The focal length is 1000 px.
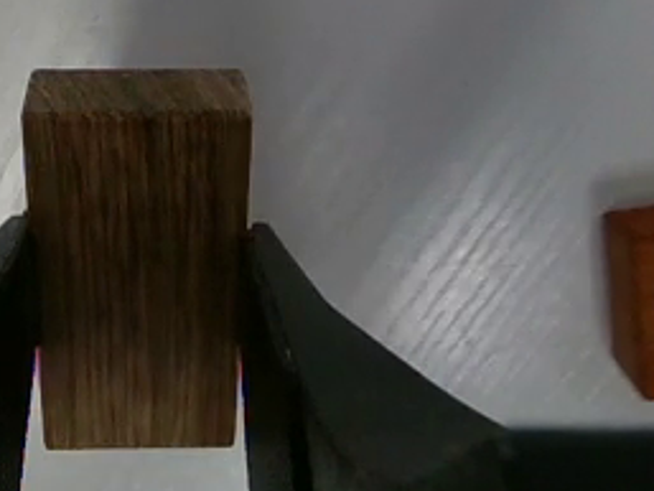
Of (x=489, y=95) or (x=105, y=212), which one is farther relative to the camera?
(x=489, y=95)

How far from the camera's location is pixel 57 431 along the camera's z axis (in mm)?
143

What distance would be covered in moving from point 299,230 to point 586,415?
0.062m

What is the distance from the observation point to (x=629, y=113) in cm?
17.3

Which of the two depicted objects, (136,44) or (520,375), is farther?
(520,375)

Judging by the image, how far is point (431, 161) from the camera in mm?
174

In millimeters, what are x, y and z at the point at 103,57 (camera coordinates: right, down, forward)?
(-38, -32, 165)

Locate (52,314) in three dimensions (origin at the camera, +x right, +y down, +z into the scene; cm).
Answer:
(-3.8, 0.9, 13.5)

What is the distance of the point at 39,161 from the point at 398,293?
7.8 cm

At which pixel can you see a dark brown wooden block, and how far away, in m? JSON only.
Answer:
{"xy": [136, 174], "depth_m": 0.128}

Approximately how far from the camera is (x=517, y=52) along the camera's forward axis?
169 mm

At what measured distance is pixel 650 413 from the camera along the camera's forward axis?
0.193 metres

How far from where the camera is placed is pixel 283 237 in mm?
178

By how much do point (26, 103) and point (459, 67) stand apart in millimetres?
76

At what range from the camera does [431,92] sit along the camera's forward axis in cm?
17.0

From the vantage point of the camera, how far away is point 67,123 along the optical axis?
12.4cm

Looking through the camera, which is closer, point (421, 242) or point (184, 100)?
point (184, 100)
